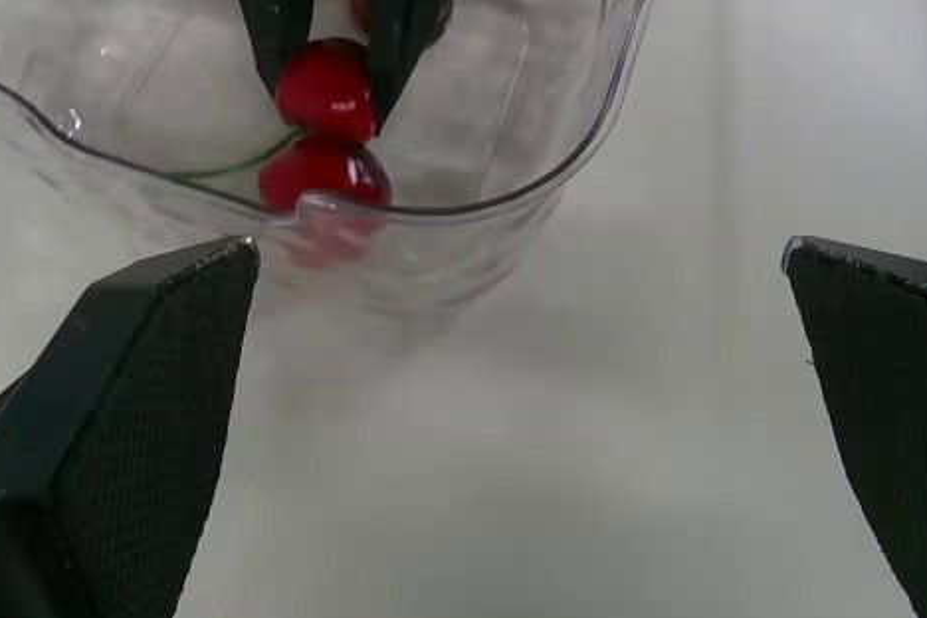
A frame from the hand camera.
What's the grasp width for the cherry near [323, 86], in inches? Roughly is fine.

1 in

